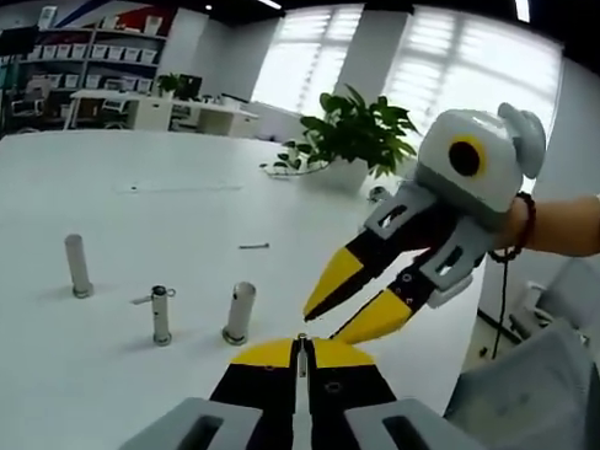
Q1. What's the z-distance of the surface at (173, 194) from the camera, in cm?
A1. 46.6 centimetres

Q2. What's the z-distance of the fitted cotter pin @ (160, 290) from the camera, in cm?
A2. 17.8 centimetres

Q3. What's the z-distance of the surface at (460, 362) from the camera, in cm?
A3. 28.5 centimetres

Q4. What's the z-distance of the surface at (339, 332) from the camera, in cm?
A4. 13.7 centimetres

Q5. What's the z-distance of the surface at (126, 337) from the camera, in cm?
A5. 18.5 centimetres

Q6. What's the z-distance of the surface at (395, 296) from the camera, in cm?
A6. 13.8 centimetres

